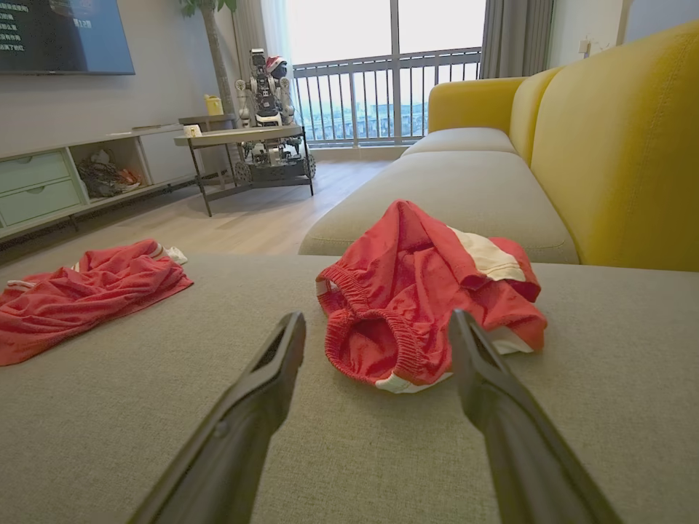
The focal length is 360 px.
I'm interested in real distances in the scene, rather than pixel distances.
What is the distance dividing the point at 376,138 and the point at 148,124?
2259 mm

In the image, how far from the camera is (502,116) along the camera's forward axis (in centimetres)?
260.2

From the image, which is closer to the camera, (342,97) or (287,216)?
(287,216)

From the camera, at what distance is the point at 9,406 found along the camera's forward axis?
0.315 meters

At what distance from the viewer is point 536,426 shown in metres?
0.064

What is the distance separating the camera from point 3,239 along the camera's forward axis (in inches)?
71.10

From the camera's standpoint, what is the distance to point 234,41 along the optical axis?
380.4 centimetres

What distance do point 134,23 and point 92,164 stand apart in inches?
47.64

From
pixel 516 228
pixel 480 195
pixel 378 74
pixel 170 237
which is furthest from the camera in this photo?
pixel 378 74

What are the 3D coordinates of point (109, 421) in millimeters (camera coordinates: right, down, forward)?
(-191, 127, 284)

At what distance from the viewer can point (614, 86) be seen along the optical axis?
2.023 ft

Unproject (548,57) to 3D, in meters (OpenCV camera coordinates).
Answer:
(1.671, -1.717, 3.024)

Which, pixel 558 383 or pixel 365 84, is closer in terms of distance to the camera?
pixel 558 383

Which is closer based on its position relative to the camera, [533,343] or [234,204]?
[533,343]

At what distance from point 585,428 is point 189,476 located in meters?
0.256

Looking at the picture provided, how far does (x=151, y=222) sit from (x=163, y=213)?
0.705 feet

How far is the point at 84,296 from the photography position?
1.429 feet

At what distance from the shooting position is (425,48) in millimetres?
3703

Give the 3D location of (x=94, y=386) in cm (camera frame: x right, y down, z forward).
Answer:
(-22.8, 11.2, 32.2)

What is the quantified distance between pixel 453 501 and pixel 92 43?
10.919ft

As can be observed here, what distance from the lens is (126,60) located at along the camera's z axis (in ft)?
9.092

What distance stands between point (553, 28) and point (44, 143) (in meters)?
3.750

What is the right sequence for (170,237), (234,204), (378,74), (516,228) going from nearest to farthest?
(516,228) < (170,237) < (234,204) < (378,74)
